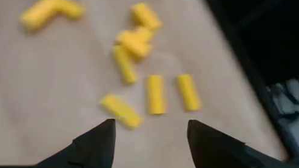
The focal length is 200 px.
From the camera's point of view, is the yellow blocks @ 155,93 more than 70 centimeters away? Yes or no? No.
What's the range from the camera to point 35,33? 34 centimeters.
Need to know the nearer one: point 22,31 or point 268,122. Point 22,31.
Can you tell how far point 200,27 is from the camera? 49 centimeters.
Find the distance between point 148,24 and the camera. 40 centimeters.
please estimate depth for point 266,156 7 centimeters.
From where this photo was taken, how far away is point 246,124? 45 centimeters.
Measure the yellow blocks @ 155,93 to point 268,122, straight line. 30 centimeters.
